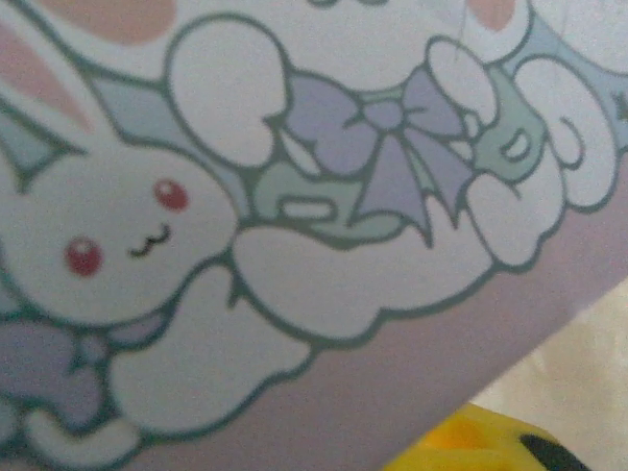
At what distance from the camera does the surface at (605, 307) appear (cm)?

18.5 centimeters

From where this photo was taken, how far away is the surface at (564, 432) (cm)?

15.7 centimeters

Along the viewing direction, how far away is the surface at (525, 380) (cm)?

15.1 centimeters

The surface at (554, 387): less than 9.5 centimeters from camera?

Nope

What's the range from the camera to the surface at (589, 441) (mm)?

164 millimeters

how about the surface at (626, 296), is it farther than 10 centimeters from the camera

Yep

